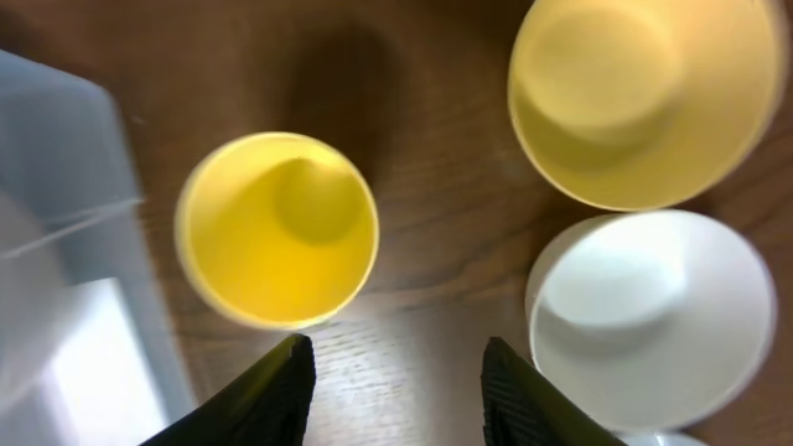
Getting the TCP in line with the yellow bowl @ <632, 92> takes 5.1 in right and 1.8 in up.
The white bowl @ <651, 315> is positioned to the gripper's right.
Compared with the jaws, the yellow cup @ <275, 229> is off to the left.
The gripper's remaining advance to be level with the yellow bowl @ <632, 92> is 6.2 in.
